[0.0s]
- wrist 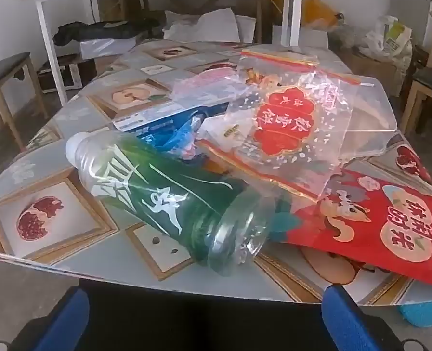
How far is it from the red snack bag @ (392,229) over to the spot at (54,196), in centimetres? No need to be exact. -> Looks like 35 cm.
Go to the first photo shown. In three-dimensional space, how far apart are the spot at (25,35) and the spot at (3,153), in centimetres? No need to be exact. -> Looks like 88 cm.
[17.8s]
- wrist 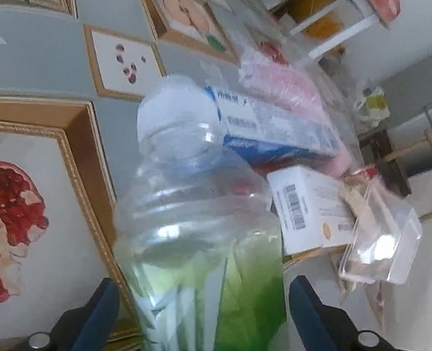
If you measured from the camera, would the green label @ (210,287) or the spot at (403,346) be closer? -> The green label @ (210,287), it seems.
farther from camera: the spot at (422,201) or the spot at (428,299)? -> I think the spot at (422,201).
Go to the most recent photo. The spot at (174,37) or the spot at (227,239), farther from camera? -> the spot at (174,37)
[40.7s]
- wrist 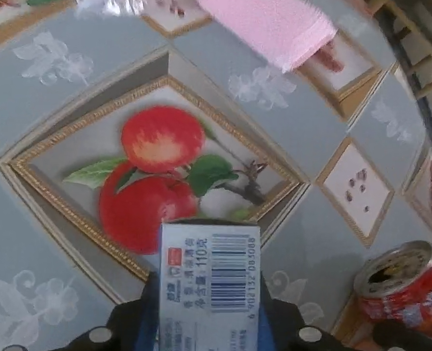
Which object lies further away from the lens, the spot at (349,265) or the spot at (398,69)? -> The spot at (398,69) is further away.
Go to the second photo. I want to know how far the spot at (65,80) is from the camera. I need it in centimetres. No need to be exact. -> Roughly 15 cm.
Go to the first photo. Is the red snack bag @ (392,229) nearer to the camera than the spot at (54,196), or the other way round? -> The red snack bag @ (392,229), I think.
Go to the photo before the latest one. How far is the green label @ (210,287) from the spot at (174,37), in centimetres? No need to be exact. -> About 23 cm.
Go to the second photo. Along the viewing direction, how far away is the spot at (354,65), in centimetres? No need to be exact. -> The spot at (354,65) sits about 211 cm away.
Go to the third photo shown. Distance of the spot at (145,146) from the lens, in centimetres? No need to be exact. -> The camera is 16 cm from the spot at (145,146).
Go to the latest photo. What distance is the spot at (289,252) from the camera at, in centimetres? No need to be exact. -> Close to 17 cm.
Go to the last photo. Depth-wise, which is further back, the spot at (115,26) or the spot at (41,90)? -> The spot at (115,26) sits farther back.
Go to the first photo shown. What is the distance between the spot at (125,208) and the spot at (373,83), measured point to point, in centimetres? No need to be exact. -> The distance is about 32 cm.
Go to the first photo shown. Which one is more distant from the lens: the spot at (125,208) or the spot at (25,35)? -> That would be the spot at (25,35).
